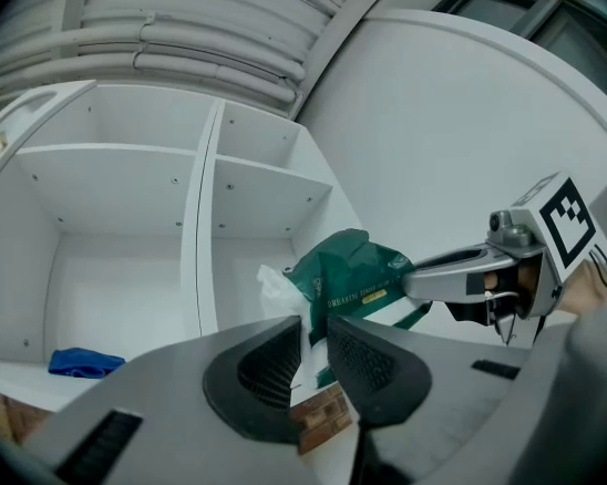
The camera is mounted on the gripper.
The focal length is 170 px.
Give me the range from the camera to pixel (250,125). A rough figure will do. Say it as you would aloud.
=> Forty-five centimetres.
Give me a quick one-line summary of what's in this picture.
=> A gripper holds a green and white plastic package in front of mostly empty white shelves, with a second gripper carrying a black-and-white marker on the right.
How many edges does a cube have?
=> 12 edges
camera to pixel (374,338) longer than camera to the pack at (347,278)?
=> No.
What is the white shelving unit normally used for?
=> It's for storing or displaying things.
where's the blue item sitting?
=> On the white shelf at lower left
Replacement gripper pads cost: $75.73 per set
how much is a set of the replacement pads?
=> $75.73
